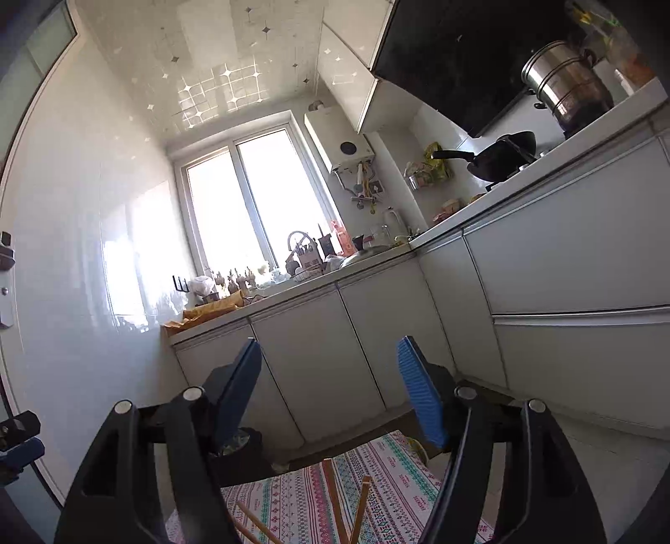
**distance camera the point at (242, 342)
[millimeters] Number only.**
1017

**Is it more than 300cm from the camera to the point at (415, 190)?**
no

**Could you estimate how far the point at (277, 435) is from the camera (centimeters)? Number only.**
97.9

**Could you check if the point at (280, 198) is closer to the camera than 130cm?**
no

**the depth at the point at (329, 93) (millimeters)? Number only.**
1669

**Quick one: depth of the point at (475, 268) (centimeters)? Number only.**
77.3

